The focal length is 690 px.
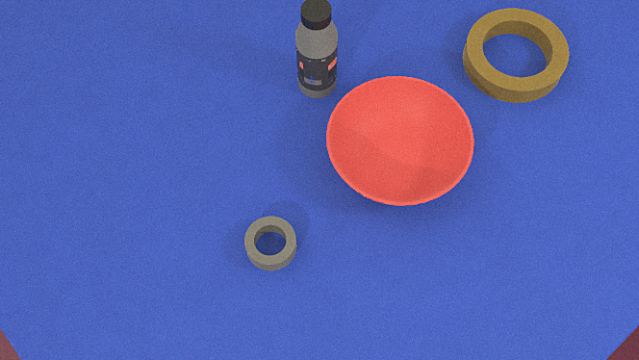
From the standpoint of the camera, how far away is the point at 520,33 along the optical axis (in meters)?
0.797

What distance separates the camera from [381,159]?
0.728m

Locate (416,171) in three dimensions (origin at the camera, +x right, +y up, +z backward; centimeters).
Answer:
(10.1, 0.9, -72.2)

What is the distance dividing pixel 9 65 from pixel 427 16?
49.1cm

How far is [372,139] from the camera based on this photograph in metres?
0.739

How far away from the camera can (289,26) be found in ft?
2.652

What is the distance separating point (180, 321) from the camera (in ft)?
2.164

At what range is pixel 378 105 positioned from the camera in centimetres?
73.9

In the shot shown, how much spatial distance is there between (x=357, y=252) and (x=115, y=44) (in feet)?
1.239

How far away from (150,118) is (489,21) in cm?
39.4

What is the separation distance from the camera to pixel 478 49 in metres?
0.763

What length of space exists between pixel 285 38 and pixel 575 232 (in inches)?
15.02

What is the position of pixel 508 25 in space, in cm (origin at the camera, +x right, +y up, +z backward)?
(21.4, 17.5, -78.7)

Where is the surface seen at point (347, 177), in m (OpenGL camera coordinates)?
(0.029, 0.002, -0.693)

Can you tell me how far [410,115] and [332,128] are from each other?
0.308ft

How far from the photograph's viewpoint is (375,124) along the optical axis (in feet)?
2.438

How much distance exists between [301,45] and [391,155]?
149 mm

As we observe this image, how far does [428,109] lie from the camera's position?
2.406 feet
